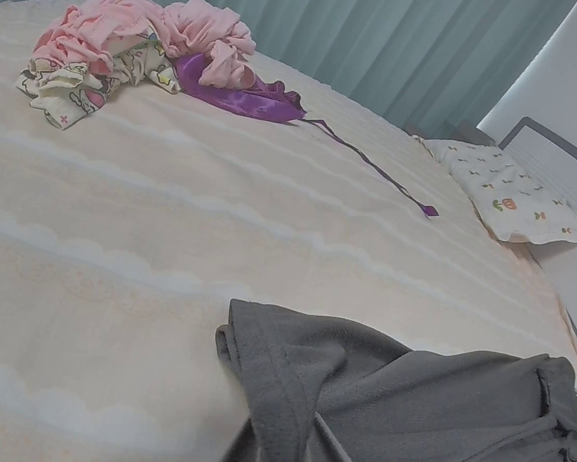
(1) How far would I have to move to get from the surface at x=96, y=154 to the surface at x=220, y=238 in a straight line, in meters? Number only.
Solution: 0.124
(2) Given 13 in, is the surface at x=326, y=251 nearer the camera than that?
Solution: yes
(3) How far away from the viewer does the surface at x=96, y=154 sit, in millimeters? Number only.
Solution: 184
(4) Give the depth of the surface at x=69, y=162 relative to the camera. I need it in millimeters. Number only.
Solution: 166
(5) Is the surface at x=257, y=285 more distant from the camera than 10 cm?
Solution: yes
